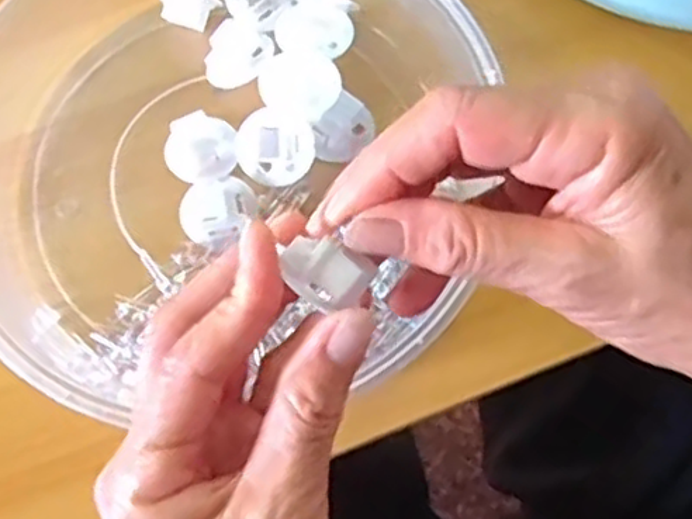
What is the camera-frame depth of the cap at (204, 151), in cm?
37.0
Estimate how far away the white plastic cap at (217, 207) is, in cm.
36.1
